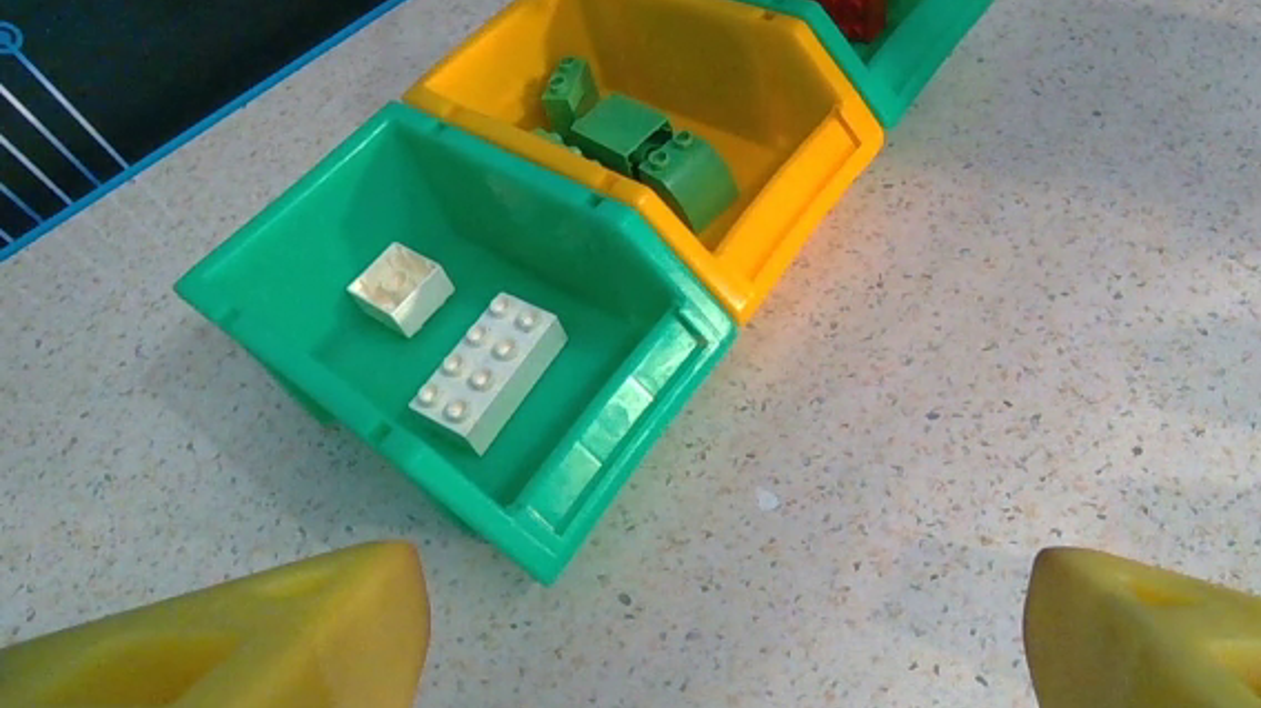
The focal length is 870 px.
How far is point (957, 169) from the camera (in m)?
0.415
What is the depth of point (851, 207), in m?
0.410
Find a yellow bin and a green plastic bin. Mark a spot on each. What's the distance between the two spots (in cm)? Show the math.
Yellow bin: pixel (742, 76), depth ≈ 41.0 cm
Green plastic bin: pixel (511, 227), depth ≈ 38.4 cm
Difference across the image ≈ 12.6 cm
Depth difference = 41.0 − 38.4 = 2.6 cm
Total distance = √(difference across the image² + depth difference²) = √(12.6² + 2.6²) = 12.9 cm
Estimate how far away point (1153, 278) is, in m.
0.362
